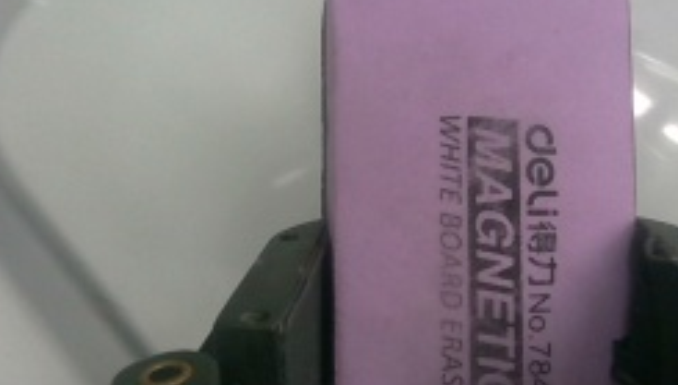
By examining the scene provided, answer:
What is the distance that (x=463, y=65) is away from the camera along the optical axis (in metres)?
0.093

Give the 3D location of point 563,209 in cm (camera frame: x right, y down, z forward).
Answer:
(3.4, 0.2, 8.8)

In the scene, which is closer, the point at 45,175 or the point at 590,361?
the point at 590,361

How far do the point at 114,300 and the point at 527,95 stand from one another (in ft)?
0.457

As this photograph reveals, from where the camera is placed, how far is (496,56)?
0.307 feet

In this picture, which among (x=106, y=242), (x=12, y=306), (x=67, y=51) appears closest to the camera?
(x=12, y=306)

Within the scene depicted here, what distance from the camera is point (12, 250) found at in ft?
0.610

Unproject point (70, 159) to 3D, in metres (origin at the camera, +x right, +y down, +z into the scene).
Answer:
(-0.087, -0.010, 0.213)

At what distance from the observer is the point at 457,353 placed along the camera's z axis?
0.087 meters

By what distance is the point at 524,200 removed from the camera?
3.45 inches

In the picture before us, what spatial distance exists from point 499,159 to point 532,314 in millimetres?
24

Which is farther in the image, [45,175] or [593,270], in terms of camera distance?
[45,175]

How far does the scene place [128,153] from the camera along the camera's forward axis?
22.0 cm

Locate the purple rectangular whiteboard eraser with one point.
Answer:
(480,162)

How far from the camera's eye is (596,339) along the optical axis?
0.088 meters

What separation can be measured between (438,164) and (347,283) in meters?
0.022

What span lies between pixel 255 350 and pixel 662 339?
5.6 cm

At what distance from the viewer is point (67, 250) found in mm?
191
